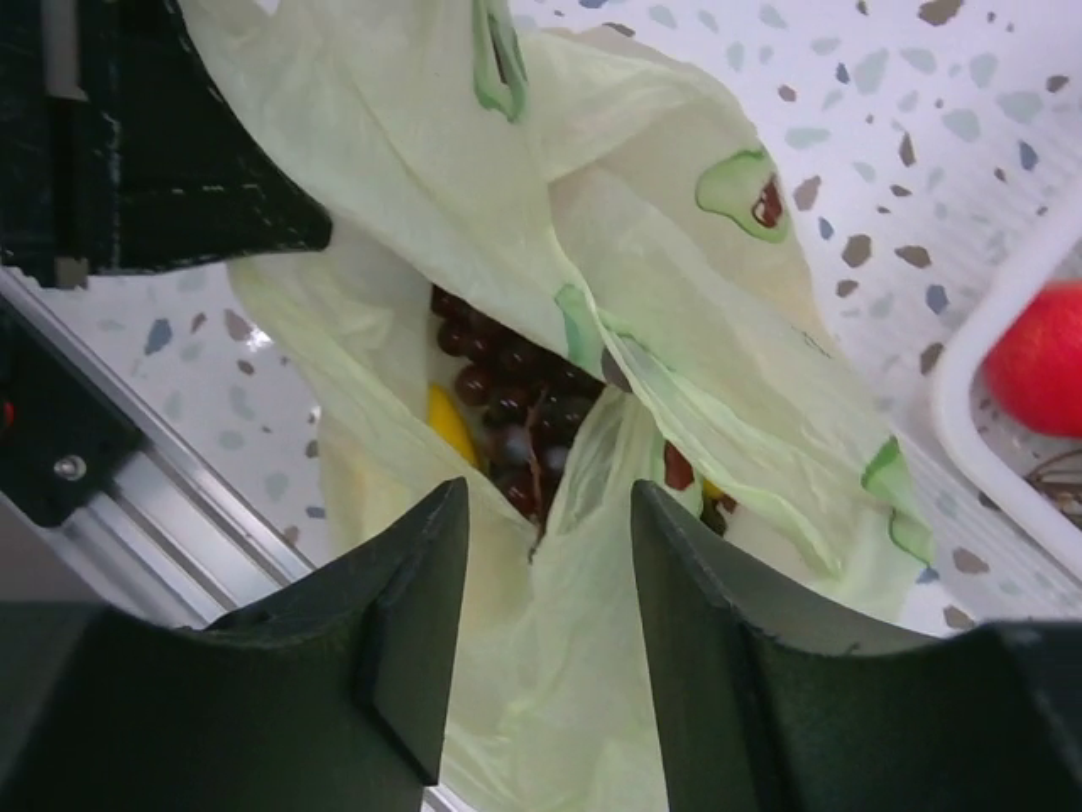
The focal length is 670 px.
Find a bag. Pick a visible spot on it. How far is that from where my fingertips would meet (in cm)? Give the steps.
Where the fingertips would meet: at (548, 496), depth ≈ 14.9 cm
Bag: at (504, 126), depth ≈ 18.5 cm
Ahead = object depth - fingertip depth = 18.5 - 14.9 = 3.6 cm
Right of the fingertips ≈ -1.3 cm
Down from the fingertips ≈ -9.9 cm
Distance = √(ahead² + right² + down²) = √(3.6² + (-1.3)² + (-9.9)²) = 10.6 cm
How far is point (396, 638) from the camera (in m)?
0.081
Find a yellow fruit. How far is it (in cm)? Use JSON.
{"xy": [442, 405], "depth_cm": 31.1}
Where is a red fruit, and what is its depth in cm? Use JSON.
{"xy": [1035, 364], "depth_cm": 28.6}
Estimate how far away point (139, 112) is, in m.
0.168
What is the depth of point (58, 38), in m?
0.141
